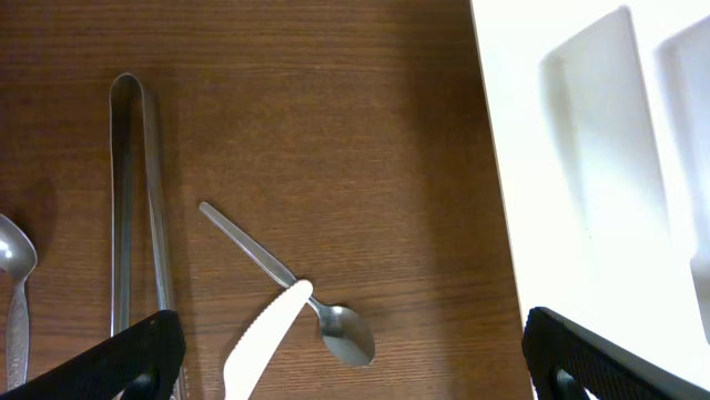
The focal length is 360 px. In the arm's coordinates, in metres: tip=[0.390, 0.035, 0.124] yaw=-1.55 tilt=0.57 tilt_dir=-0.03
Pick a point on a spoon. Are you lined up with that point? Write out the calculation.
Spoon: pixel (346, 333)
Where the gripper would land: (347, 279)
Error right in the picture: about 0.000 m
Error up in the picture: about -0.030 m
Picture right, in the arm's axes = (cos(yaw), sin(yaw)) = (cos(-1.55), sin(-1.55)) = (0.021, -1.000)
Picture up, in the arm's axes = (-sin(yaw), cos(yaw)) = (1.000, 0.021)
Move = error right * picture right + error up * picture up = 0.000 * (0.021, -1.000) + (-0.030) * (1.000, 0.021) = (-0.030, -0.001) m
Goal = tip + move = (0.390, 0.035) + (-0.030, -0.001) = (0.360, 0.034) m
Length of the move = sqrt((-0.030)^2 + (-0.001)^2) = 0.030 m
Lined up (within 0.02 m)? 0.030 >= 0.02, so no
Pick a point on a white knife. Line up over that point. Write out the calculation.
White knife: pixel (250, 356)
Where the gripper would land: (347, 279)
Error right in the picture: about -0.058 m
Error up in the picture: about -0.046 m
Picture right, in the arm's axes = (cos(yaw), sin(yaw)) = (cos(-1.55), sin(-1.55)) = (0.021, -1.000)
Picture up, in the arm's axes = (-sin(yaw), cos(yaw)) = (1.000, 0.021)
Move = error right * picture right + error up * picture up = -0.058 * (0.021, -1.000) + (-0.046) * (1.000, 0.021) = (-0.047, 0.057) m
Goal = tip + move = (0.390, 0.035) + (-0.047, 0.057) = (0.343, 0.092) m
Length of the move = sqrt((-0.047)^2 + 0.057^2) = 0.074 m
Lined up already (within 0.02 m)? 0.074 >= 0.02, so no
